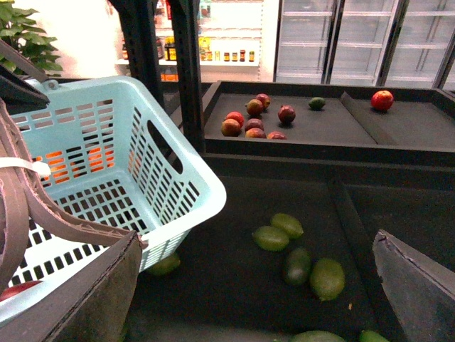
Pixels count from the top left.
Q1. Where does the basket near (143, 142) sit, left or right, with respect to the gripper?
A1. Left.

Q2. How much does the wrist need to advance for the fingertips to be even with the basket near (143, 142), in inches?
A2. 14.0 in.

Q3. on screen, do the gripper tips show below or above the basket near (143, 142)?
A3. Below.

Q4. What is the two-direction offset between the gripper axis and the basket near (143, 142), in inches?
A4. Left: 5.9 in, down: 4.7 in.

